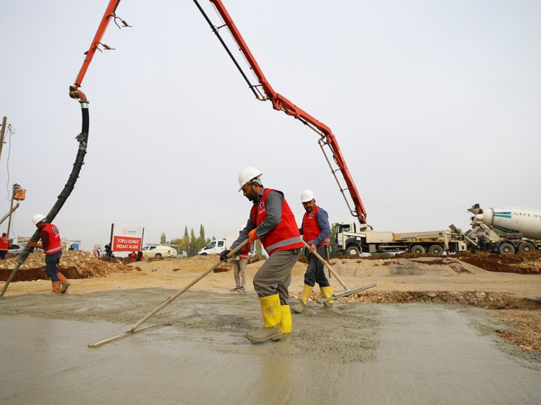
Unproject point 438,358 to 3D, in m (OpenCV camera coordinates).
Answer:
(1.29, 1.20, 2.56)

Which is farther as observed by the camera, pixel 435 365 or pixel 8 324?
pixel 8 324

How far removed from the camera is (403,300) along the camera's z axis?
20.9ft

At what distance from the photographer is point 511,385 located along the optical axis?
2.01 m

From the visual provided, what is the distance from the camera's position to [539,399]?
1820mm

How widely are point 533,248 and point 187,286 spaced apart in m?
22.6

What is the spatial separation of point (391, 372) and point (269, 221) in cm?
168

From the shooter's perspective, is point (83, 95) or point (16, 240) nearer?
point (83, 95)

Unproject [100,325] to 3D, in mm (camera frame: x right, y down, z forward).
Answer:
(-1913, 1391, 3725)

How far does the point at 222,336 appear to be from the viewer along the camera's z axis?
10.7 feet

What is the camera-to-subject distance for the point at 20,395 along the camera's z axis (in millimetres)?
1808

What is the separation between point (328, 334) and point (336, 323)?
684mm

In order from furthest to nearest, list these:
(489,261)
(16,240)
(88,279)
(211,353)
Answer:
(16,240) > (489,261) > (88,279) > (211,353)

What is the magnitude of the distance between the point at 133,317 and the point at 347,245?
1793 cm

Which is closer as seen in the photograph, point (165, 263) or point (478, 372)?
point (478, 372)

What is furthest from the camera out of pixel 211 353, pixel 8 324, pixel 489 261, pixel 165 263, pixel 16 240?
pixel 16 240

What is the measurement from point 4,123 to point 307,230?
23040mm

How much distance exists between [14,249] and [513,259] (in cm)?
3121

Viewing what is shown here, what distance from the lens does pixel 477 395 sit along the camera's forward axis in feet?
6.12

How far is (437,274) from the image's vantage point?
585 inches

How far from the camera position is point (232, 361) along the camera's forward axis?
2.43 m

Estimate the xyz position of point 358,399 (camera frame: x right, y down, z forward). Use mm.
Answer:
(476, 1070, 1803)

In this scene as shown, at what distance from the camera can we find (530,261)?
16.3m
